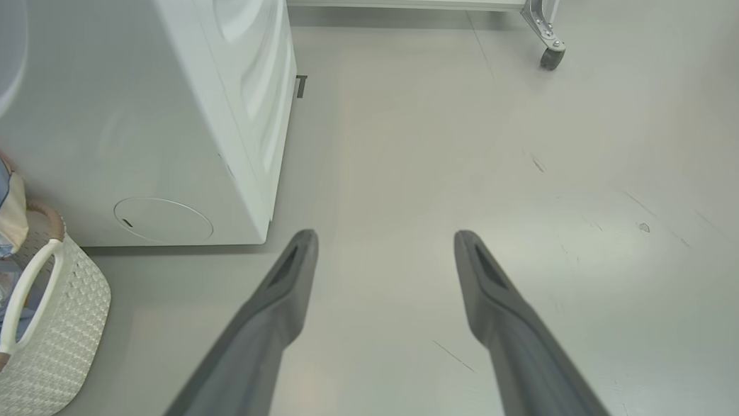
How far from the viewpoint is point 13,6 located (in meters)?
0.237

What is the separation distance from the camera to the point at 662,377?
0.394 meters

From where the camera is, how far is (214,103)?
32.0 centimetres

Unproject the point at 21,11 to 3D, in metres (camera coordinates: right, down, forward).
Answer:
(-0.242, -0.137, 0.238)

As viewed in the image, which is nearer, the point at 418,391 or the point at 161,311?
the point at 418,391

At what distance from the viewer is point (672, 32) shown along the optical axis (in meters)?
0.982

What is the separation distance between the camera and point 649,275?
1.588 feet

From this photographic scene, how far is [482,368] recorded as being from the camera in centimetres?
40.1

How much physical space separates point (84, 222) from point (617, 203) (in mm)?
771

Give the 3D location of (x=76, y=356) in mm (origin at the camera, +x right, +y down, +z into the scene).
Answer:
(-317, 160, 353)

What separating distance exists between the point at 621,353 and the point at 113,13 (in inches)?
23.97

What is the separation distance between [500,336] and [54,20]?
0.337 metres

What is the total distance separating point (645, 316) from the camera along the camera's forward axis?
0.445 m

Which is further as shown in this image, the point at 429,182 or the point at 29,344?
the point at 429,182

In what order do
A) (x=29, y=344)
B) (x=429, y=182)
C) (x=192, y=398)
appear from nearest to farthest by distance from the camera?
(x=192, y=398), (x=29, y=344), (x=429, y=182)

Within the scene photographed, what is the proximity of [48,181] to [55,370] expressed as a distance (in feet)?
0.629

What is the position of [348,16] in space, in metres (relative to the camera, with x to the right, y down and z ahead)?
(-0.057, -0.508, 0.957)

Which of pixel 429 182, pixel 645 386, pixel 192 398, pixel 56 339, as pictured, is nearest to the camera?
pixel 192 398

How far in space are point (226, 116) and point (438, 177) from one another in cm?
36.2

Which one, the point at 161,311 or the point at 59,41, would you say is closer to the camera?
the point at 59,41

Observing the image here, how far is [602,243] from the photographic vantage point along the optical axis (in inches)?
20.44

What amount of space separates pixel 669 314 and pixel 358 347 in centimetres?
42.5

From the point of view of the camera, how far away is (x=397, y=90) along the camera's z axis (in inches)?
29.69
